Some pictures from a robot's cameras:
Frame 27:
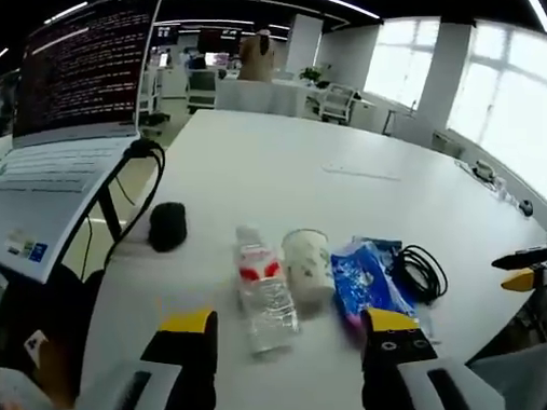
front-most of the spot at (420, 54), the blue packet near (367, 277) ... the blue packet near (367, 277)
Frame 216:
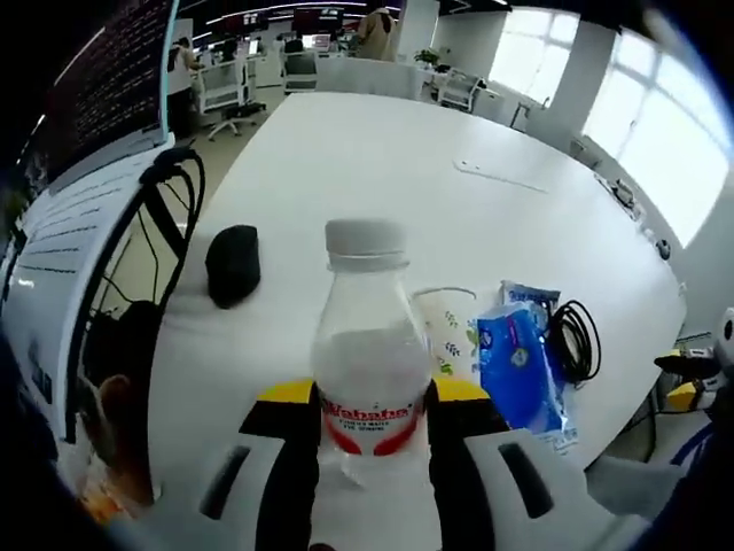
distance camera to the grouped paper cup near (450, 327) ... 16.8 cm
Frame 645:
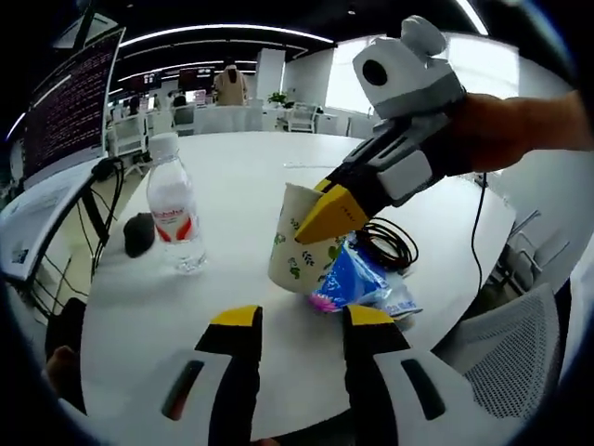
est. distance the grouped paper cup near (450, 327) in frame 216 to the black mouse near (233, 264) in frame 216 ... 20.6 cm
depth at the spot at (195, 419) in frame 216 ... 14.2 cm
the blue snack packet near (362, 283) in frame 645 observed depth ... 20.7 cm
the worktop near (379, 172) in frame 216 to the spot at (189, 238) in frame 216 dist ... 32.3 cm
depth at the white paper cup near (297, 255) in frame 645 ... 13.9 cm
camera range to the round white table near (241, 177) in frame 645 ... 49.0 cm
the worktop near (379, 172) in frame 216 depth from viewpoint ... 39.1 cm
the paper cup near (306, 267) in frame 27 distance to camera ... 25.6 cm
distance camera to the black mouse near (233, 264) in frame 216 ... 21.2 cm
